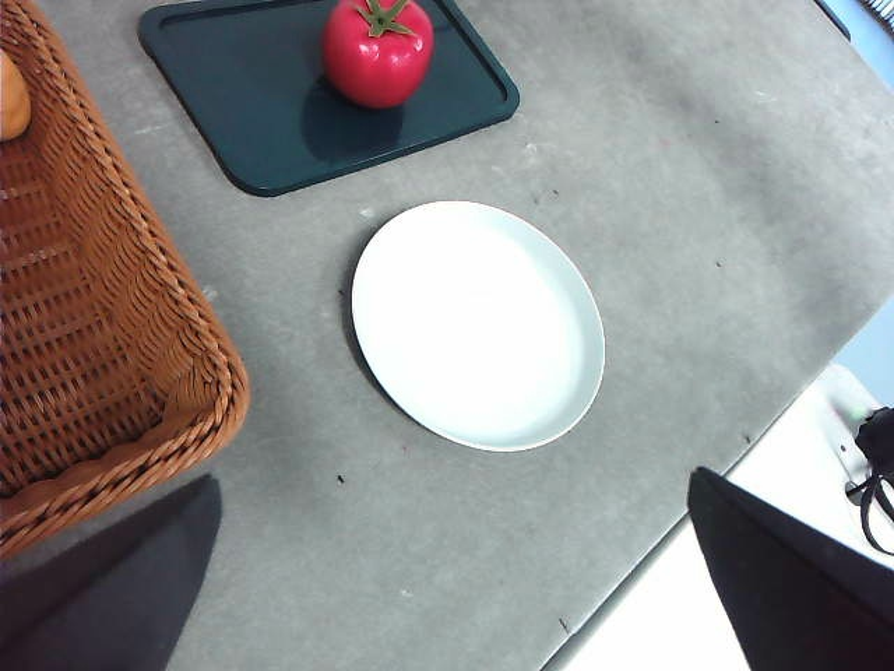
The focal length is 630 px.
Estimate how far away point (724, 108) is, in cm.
68.8
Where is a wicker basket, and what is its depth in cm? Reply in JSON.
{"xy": [126, 385], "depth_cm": 34.2}
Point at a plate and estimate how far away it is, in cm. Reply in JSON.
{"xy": [479, 325], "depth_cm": 44.8}
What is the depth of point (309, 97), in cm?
47.5
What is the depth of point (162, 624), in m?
0.10
